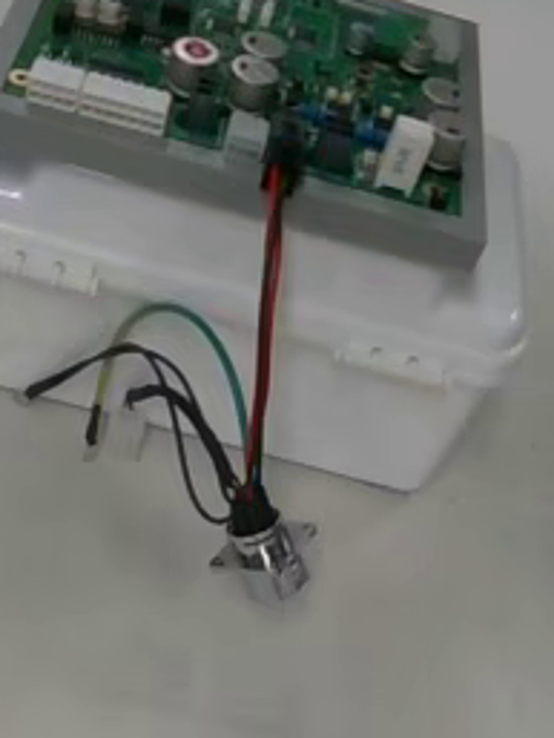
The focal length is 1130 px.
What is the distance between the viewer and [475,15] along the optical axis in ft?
2.89

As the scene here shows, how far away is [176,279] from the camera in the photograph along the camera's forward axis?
44.2 centimetres

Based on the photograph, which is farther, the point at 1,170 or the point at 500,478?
the point at 500,478

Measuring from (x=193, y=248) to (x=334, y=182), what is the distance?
58 mm

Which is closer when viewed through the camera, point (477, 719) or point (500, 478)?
point (477, 719)

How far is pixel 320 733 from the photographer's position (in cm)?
43.3

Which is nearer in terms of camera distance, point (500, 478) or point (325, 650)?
point (325, 650)

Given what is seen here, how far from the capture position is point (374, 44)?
506mm

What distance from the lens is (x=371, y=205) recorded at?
43.1 centimetres

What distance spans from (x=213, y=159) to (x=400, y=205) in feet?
0.23

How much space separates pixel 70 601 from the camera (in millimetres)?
445

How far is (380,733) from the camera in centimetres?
44.1

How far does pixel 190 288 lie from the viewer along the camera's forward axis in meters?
0.45

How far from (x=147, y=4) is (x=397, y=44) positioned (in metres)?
0.11

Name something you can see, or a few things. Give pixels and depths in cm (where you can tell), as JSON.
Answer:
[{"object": "plug", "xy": [282, 159], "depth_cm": 42.5}, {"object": "socket", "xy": [262, 561], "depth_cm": 44.6}, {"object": "red wire", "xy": [271, 297]}]

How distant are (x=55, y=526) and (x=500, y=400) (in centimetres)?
25.2

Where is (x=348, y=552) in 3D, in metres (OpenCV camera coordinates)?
(0.032, 0.083, 0.502)

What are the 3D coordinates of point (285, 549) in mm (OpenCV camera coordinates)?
(3, 73, 446)
